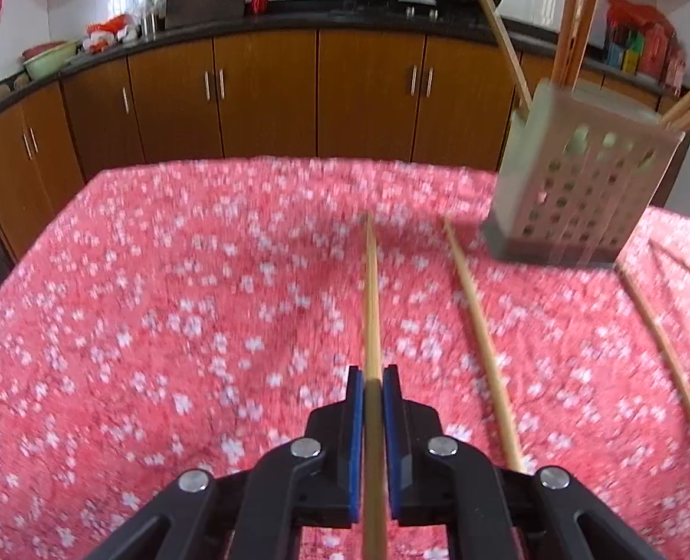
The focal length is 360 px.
Say which is more distant from the camera: pixel (94, 145) or the perforated holder at (581, 194). Answer in JSON.
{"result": "pixel (94, 145)"}
Need depth of the desk at (127, 329) from the camera. [centimeters] Answer in JSON.
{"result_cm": 21.0}
Does pixel (575, 264) appear closer to the camera than pixel (465, 198) in this picture? Answer in JSON.
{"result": true}
